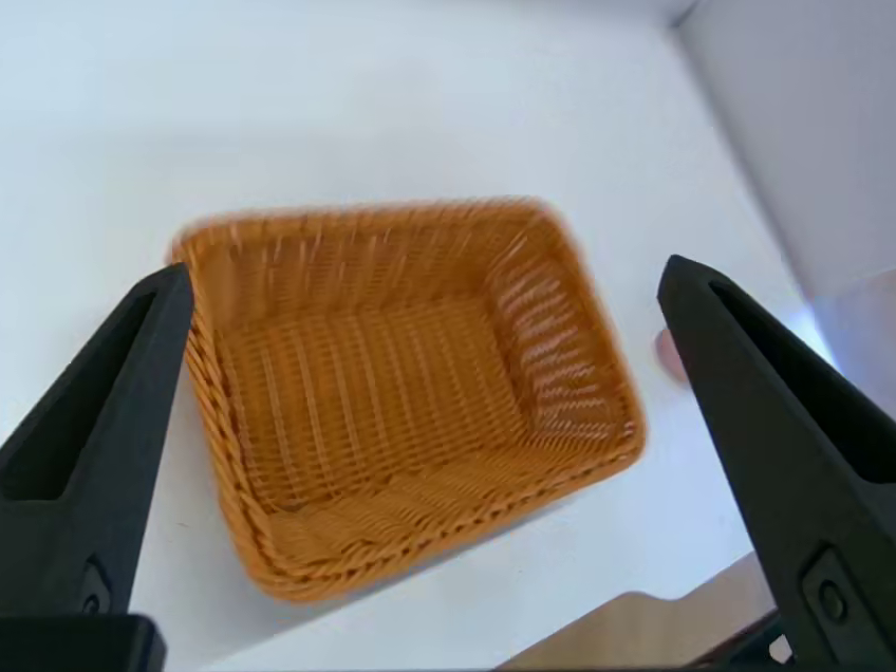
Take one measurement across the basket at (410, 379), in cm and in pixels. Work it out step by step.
Actual span ≈ 19.3 cm
Opposite edges: (348, 211), (459, 545)
Span in pixels = √((459 - 348)² + (545 - 211)²) = 352 px
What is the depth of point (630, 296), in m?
0.64
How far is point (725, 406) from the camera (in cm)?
10.5
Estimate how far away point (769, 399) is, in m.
0.09
